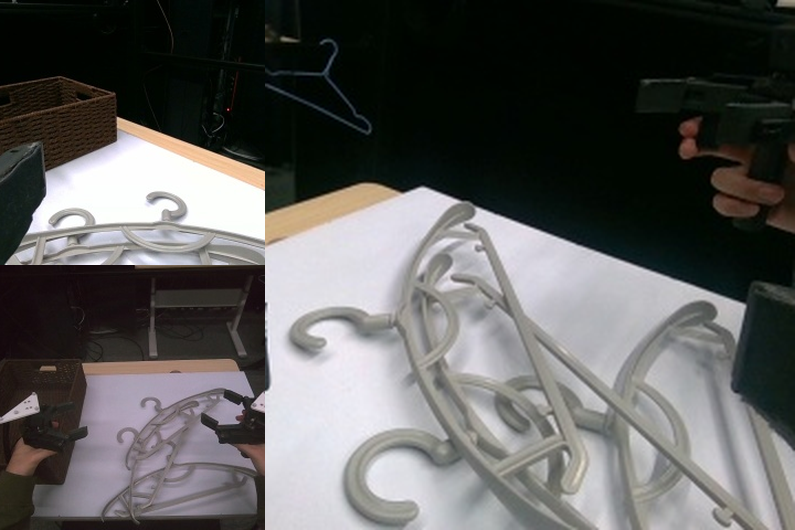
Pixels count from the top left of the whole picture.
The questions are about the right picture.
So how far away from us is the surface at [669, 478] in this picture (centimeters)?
The range from the camera to the surface at [669, 478] is 32.4 cm.
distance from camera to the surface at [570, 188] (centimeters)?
In camera coordinates, the surface at [570, 188] has a depth of 118.3 cm.
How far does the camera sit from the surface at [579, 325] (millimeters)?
From the lens, the surface at [579, 325] is about 484 mm away.
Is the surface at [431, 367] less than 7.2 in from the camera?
no
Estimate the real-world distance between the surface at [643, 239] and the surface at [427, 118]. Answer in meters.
The vector from the surface at [643, 239] to the surface at [427, 118] has a length of 0.674 m.
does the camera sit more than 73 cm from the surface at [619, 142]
yes
